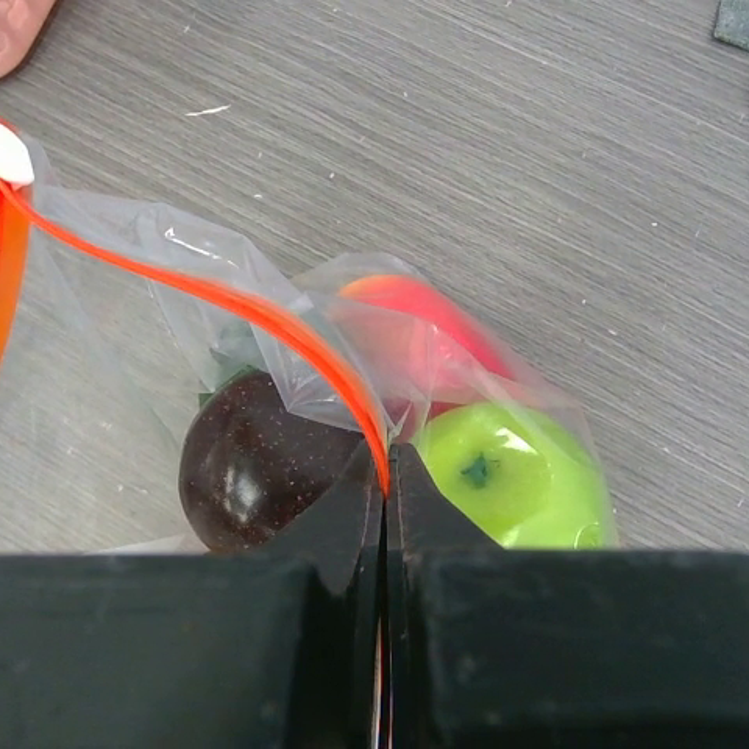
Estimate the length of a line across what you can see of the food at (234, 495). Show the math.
Real size ≈ 4.8 cm
Endpoints: (204, 543), (288, 413)
Size in pixels = √((288 - 204)² + (543 - 413)²) = 155 px
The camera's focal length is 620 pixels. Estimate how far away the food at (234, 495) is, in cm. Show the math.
Distance from the camera = focal length · real size / size in pixels = 620 · 4.8 / 155 = 19.2 cm
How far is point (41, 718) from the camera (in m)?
0.029
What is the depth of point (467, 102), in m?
0.339
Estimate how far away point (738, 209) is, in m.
0.321
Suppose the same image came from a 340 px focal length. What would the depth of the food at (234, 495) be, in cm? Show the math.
Distance from the camera = focal length · real size / size in pixels = 340 · 4.8 / 155 = 10.5 cm
